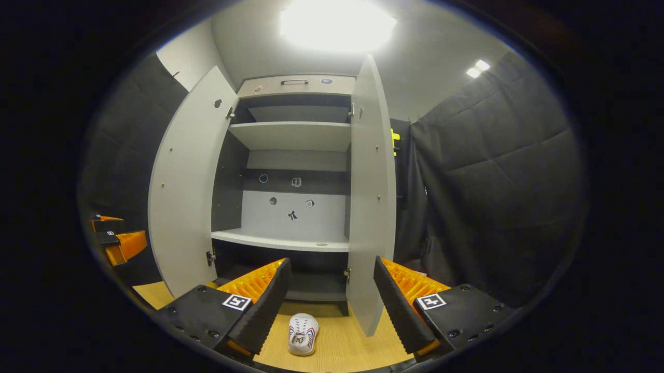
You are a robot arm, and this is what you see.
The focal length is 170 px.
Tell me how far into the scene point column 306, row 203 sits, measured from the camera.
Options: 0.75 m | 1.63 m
0.75 m
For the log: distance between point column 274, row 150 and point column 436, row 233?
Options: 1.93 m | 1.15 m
1.15 m
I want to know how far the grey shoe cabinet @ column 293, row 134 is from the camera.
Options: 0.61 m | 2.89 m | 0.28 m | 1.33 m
0.61 m
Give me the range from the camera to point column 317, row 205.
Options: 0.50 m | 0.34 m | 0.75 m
0.75 m
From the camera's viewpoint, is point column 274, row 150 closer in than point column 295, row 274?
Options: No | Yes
No
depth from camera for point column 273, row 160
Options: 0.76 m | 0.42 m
0.76 m
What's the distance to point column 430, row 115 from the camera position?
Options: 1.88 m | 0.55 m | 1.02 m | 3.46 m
1.02 m
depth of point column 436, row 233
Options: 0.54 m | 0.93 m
0.93 m
